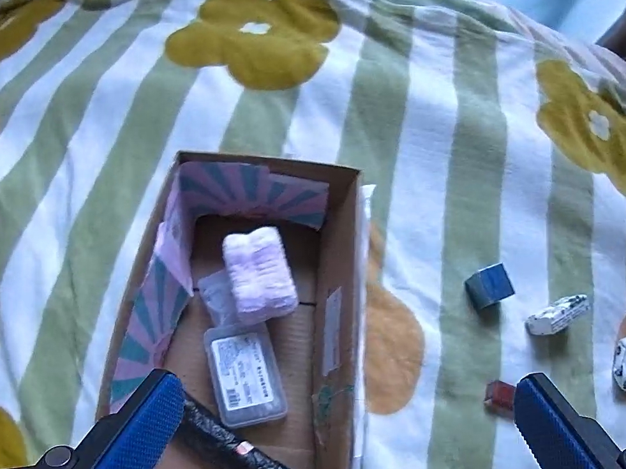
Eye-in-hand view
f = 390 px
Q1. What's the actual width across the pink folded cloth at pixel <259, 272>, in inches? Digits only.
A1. 2.0

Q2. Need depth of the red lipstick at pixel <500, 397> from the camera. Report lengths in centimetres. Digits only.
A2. 36.2

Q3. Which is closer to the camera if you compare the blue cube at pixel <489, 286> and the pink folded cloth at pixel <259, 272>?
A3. pink folded cloth

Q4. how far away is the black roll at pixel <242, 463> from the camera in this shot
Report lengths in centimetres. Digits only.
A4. 28.4

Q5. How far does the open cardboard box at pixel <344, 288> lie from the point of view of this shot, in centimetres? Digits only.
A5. 30.5

